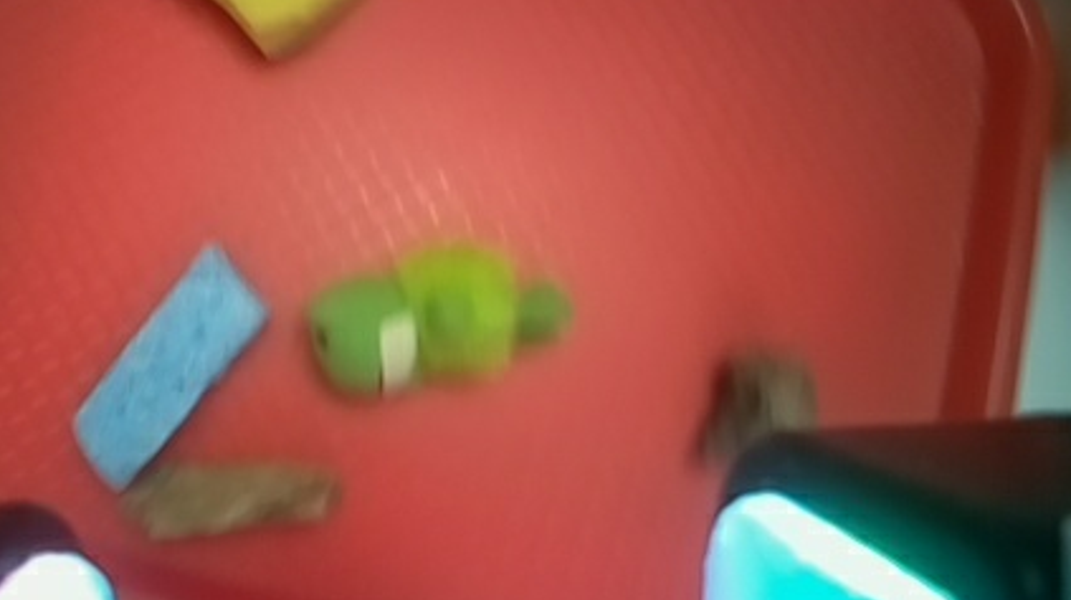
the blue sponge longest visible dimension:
6 cm
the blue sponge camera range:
23 cm
